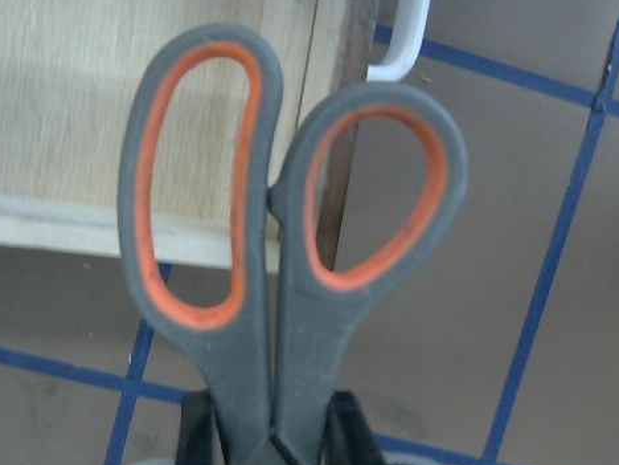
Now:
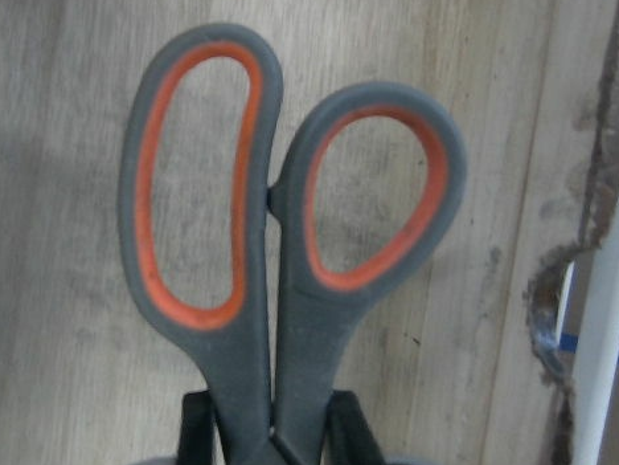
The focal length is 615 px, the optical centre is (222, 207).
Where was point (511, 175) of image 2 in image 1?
out of view
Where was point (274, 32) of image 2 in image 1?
out of view
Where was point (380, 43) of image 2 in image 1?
out of view
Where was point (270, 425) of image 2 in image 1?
moved
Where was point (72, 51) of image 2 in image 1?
out of view
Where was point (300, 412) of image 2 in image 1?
moved
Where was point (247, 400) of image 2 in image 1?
moved
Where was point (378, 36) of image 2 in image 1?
out of view
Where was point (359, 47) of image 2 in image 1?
out of view
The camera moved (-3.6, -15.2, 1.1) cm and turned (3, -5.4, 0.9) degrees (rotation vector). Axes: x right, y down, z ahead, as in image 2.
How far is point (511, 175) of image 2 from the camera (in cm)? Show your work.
In image 1: out of view, so can't triangulate
Depth by eye ≈ 21.4 cm
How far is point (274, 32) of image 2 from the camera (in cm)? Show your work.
In image 1: out of view, so can't triangulate
Depth by eye ≈ 23.0 cm
